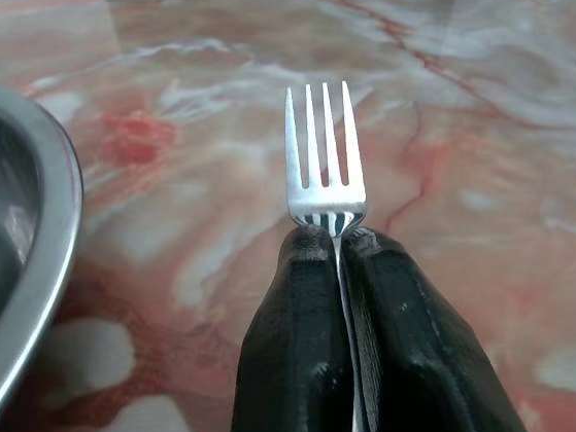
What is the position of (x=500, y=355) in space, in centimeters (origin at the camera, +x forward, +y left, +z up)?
(11.0, -5.6, -3.7)

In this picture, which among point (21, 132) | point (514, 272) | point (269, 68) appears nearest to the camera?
point (21, 132)

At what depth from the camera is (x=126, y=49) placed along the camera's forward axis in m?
0.255

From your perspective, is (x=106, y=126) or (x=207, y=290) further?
(x=106, y=126)

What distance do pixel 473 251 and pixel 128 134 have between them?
14.8cm

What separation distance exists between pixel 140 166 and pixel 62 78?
0.101m

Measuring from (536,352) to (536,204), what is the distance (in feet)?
0.211

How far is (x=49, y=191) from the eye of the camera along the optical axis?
0.089 m

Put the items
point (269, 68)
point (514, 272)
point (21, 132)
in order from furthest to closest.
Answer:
point (269, 68) > point (514, 272) > point (21, 132)

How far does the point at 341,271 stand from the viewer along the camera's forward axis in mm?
95

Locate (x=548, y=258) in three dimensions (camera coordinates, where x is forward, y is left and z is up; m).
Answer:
(0.134, -0.085, -0.014)

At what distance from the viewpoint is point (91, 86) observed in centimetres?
21.8

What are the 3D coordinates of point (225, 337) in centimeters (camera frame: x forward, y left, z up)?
(11.3, 1.7, -3.3)

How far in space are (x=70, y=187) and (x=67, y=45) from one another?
0.219 meters

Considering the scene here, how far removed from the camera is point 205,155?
0.173 m

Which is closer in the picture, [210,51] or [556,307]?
[556,307]

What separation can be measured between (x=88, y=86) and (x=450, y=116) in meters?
0.185

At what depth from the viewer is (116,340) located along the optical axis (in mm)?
112

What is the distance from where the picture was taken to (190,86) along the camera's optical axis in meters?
0.218

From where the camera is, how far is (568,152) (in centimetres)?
17.7

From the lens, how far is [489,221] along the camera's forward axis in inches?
5.74
